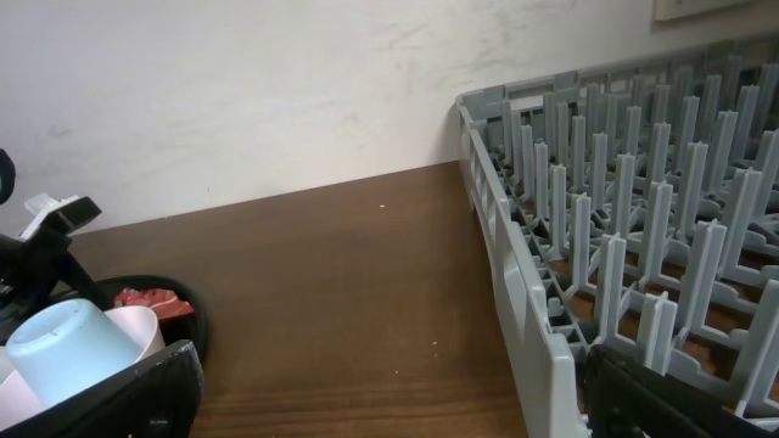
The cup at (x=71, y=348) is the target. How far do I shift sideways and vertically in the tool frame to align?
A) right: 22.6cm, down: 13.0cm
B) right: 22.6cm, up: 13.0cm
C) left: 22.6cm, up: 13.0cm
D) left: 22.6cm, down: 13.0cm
D
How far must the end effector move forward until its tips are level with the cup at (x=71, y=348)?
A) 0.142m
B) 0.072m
A
